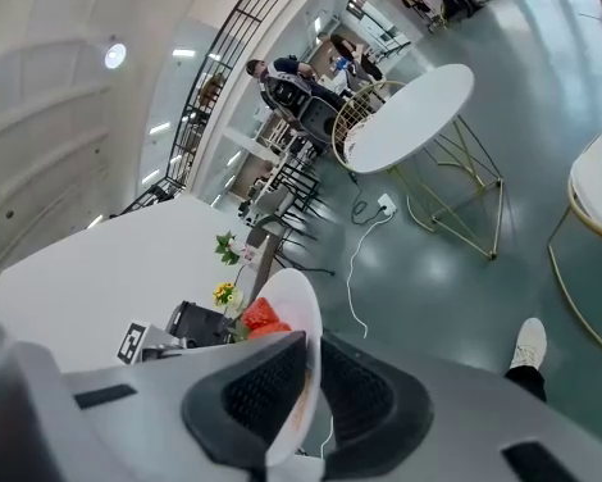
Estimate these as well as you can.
Input: Please compute the straight-line distance between the spot at pixel (195, 309) and the strawberries at (261, 319).
A. 1.5 meters
B. 2.2 meters
Output: B
Input: Please compute the straight-line distance between the spot at pixel (251, 108) and the spot at pixel (432, 77).
A. 3.0 meters
B. 8.3 meters
C. 5.0 meters
D. 1.8 meters
Output: C
Input: Please compute the straight-line distance between the spot at pixel (331, 205) and the spot at pixel (196, 330).
A. 2.1 meters
B. 1.0 meters
Output: A
Input: Please compute the straight-line distance between the spot at pixel (401, 233) and the spot at pixel (172, 253).
A. 3.0 meters
B. 11.6 meters
C. 7.4 meters
D. 4.8 meters
Output: A
Input: From the camera's point of view, is the strawberries at (261, 319) more than 0.28 meters away?
A. Yes
B. No
Output: B
Input: I'm checking: the spot at pixel (401, 233) further than 1.6 meters from the camera?
A. Yes
B. No
Output: B
